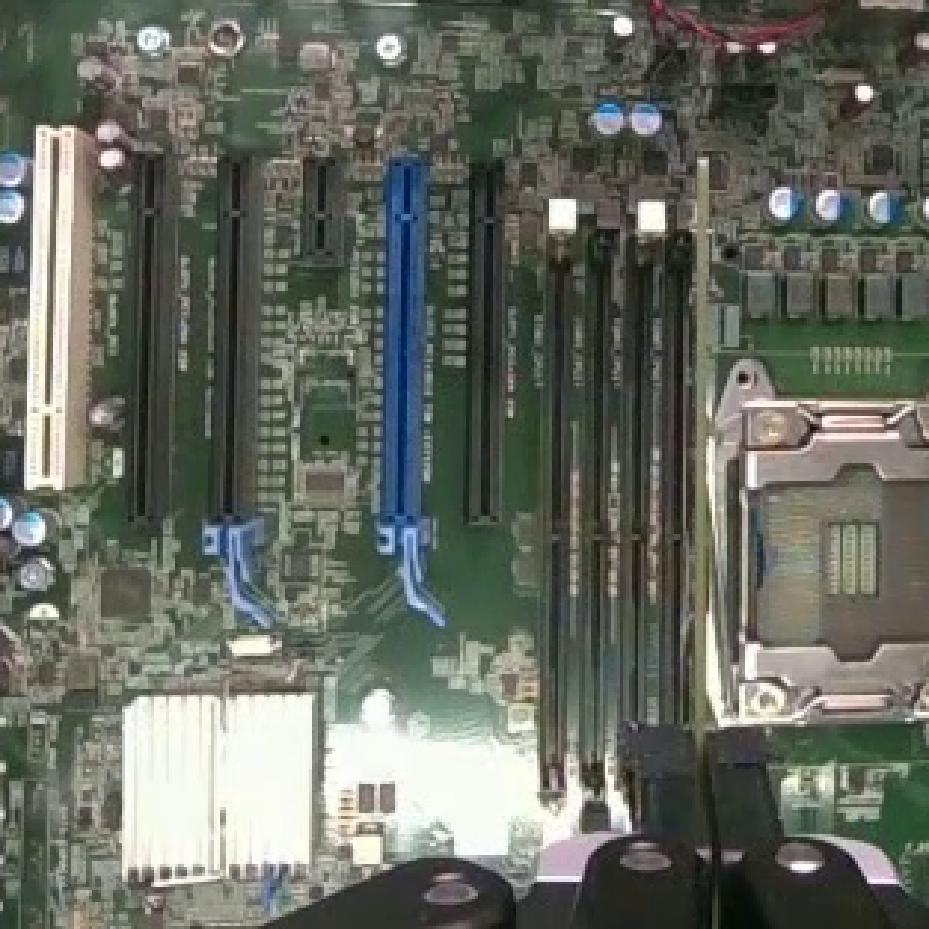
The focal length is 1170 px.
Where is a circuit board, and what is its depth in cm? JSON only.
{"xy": [310, 93], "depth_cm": 29.3}
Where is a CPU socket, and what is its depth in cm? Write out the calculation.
Pixel: (859, 568)
Edge pixels: (858, 400), (862, 721)
Size in the image = √((862 − 858)² + (721 − 400)²) = 321 px
Actual size ≈ 8.2 cm
Distance = focal length × actual size ÷ size in the image = 1170 × 8.2 ÷ 321 = 29.9 cm
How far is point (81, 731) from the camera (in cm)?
28.0
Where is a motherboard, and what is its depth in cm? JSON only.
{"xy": [449, 393], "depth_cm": 29.3}
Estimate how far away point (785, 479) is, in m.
0.297
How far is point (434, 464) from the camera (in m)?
0.291
